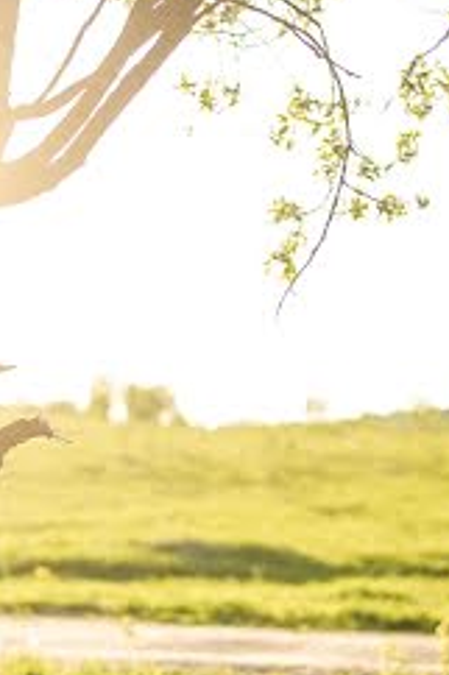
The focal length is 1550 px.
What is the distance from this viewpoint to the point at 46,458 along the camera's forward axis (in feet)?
140

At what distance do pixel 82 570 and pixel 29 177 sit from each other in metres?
20.2

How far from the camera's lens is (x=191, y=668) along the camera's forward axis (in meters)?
13.3

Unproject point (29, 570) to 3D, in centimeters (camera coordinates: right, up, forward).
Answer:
(-315, -375, 2480)

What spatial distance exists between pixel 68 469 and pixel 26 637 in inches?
1013

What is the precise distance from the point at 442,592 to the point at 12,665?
1174 centimetres

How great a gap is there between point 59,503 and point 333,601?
16054 mm

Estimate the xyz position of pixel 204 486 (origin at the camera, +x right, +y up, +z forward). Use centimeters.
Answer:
(-51, -393, 4082)

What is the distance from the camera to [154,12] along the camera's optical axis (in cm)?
522

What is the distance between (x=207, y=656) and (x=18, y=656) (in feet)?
7.71

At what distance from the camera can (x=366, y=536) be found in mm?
30572

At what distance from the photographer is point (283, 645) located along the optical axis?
1555cm

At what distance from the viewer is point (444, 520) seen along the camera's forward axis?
33.7 meters

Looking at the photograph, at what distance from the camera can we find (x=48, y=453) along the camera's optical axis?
1724 inches

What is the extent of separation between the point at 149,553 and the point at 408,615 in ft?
25.9

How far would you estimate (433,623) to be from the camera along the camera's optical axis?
61.6 ft

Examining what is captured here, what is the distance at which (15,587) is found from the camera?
20835mm

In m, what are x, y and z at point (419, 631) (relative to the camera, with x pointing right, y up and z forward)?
(2.35, -3.53, 18.47)
